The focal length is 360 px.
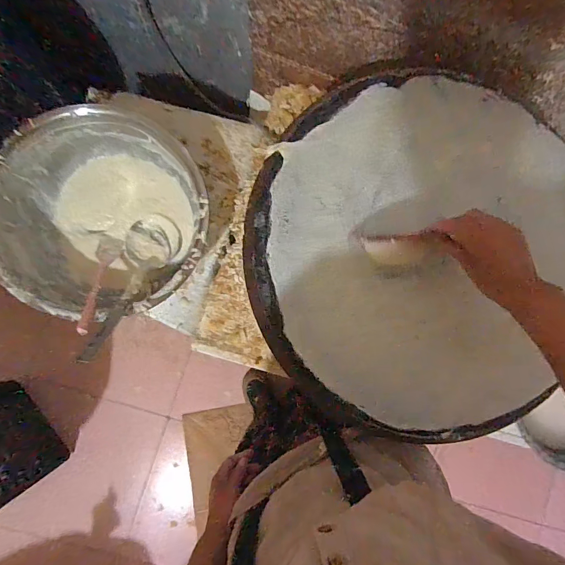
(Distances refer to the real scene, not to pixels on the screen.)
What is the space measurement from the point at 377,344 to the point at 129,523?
1.271 meters

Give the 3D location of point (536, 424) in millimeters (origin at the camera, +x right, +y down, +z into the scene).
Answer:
(522, 293, 701)

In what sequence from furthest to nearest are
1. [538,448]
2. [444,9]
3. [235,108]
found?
1. [235,108]
2. [538,448]
3. [444,9]

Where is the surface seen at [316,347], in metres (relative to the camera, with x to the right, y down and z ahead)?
(0.050, 0.093, 0.503)

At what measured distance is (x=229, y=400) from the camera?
1304 millimetres

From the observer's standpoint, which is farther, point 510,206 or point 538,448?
point 538,448

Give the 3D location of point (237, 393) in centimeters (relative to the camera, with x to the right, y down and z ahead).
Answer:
(-16.1, 41.2, 132.0)

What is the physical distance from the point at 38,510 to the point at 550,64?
184.5 cm

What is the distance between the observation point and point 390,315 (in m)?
0.505

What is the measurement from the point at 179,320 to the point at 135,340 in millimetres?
625

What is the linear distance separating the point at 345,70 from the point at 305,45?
0.091 m

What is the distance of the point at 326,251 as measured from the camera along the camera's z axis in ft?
1.669

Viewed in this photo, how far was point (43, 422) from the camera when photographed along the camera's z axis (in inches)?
48.96

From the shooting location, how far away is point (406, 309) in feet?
1.654

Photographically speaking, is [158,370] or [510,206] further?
[158,370]

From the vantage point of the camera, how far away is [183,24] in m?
0.820

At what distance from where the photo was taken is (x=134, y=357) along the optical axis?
1321 millimetres

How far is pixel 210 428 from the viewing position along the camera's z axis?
130.5 cm

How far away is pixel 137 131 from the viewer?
0.745 m

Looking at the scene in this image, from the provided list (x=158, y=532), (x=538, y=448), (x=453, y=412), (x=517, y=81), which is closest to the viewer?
(x=453, y=412)

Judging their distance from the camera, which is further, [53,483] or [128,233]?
[53,483]

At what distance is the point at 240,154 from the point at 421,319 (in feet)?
1.860

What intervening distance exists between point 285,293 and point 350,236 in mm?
121
